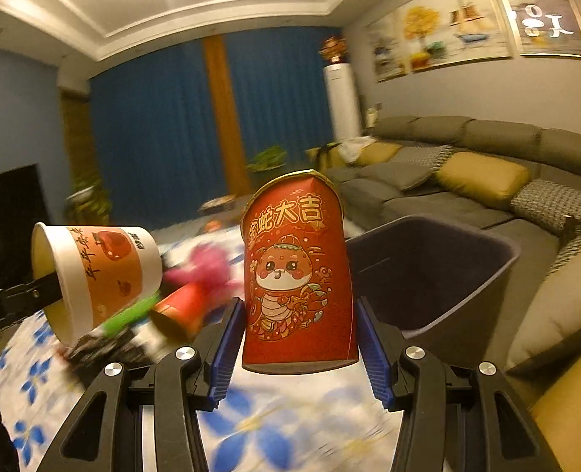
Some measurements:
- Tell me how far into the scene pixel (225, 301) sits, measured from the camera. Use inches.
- ~15.1 in
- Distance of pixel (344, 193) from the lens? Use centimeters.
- ~211.6 cm
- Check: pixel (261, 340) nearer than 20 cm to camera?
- yes
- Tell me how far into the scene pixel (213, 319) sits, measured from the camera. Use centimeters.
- ~35.1 cm
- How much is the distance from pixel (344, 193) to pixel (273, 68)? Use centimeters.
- ~213.2 cm
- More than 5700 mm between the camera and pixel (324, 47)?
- no
